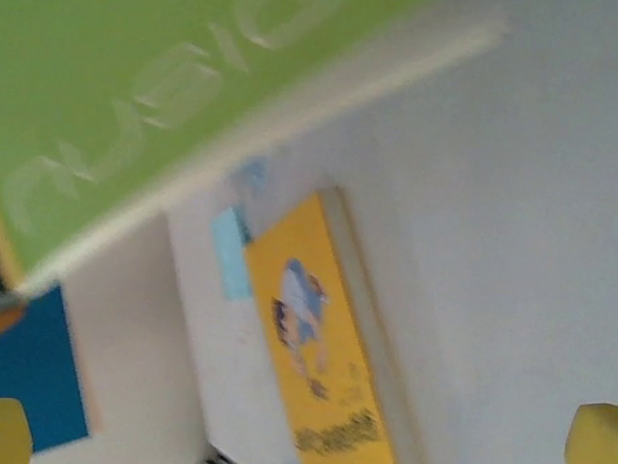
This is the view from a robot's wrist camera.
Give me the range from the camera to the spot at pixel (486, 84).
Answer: 0.222 m.
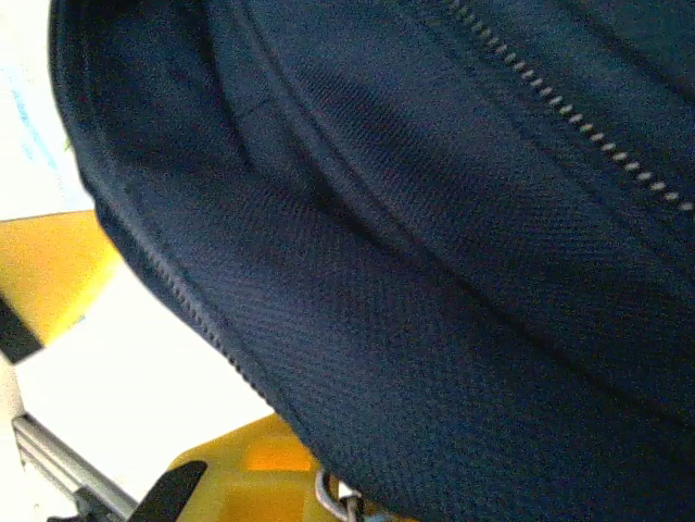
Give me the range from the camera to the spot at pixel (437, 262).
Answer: 0.114 m.
